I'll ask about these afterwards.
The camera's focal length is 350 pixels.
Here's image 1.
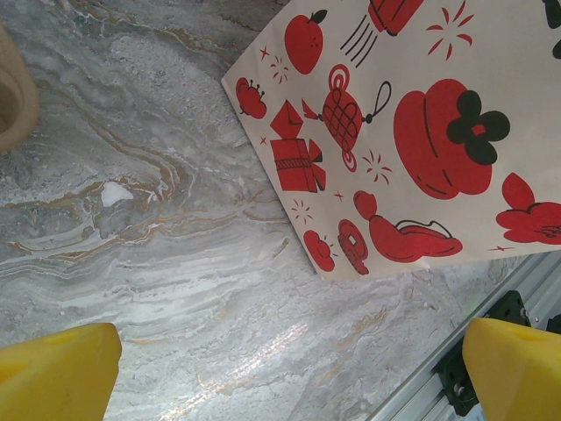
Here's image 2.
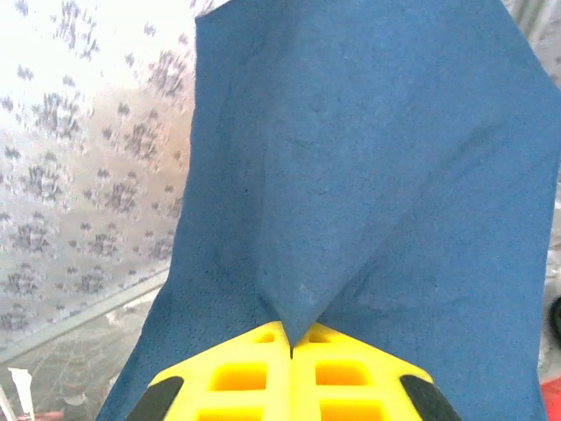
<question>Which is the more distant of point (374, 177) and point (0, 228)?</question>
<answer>It's point (0, 228).</answer>
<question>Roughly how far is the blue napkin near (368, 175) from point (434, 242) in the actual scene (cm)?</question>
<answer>3.3 cm or so.</answer>
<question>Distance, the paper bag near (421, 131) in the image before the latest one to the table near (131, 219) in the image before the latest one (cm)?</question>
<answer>I get 21.1 cm.</answer>
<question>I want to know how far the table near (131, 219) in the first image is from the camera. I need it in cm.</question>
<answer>Its depth is about 26.2 cm.</answer>
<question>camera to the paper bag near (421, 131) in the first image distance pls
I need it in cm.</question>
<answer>Approximately 17.8 cm.</answer>
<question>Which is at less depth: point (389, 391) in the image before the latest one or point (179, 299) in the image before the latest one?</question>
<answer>Point (179, 299) in the image before the latest one is the nearer one.</answer>
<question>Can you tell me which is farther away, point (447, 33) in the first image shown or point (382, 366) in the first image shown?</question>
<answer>Probably point (382, 366) in the first image shown.</answer>
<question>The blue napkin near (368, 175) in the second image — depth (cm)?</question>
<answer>It's 11.6 cm away.</answer>
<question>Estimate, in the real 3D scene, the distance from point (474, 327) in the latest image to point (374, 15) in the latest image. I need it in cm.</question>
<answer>11.7 cm or so.</answer>
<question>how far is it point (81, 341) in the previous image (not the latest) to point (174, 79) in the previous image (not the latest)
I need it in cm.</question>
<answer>About 26.3 cm.</answer>
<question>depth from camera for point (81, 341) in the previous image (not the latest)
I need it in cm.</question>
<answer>Somewhere near 7.9 cm.</answer>
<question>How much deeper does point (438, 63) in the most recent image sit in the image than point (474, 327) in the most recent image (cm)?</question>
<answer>Roughly 2.1 cm farther from the camera.</answer>
